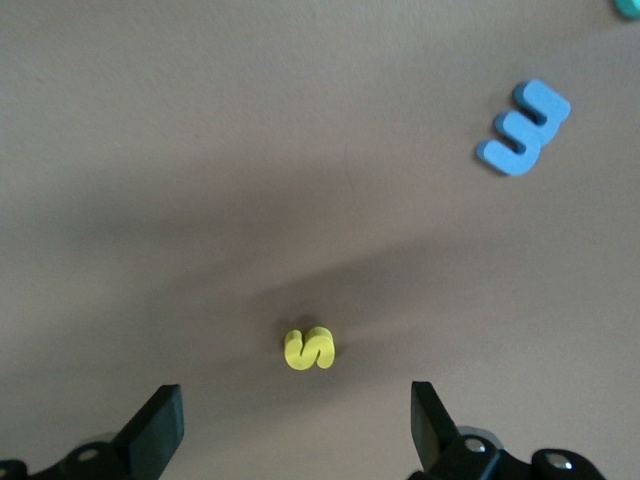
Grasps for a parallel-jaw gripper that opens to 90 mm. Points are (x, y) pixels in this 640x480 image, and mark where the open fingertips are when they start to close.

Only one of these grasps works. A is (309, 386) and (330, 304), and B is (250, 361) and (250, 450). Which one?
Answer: A

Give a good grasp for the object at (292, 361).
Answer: [[308, 377], [309, 312]]

